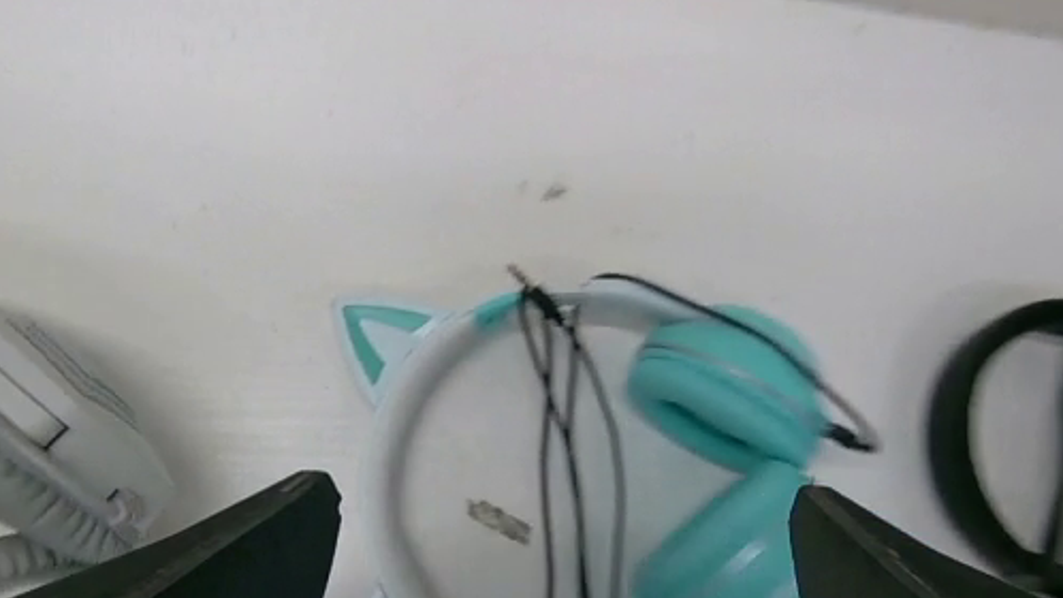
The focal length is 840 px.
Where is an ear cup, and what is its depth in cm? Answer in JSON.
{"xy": [718, 394], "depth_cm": 34.4}
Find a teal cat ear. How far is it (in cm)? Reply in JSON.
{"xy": [376, 329], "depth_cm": 37.0}
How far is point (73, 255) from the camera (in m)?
0.356
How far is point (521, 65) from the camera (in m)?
0.436
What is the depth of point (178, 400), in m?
0.353
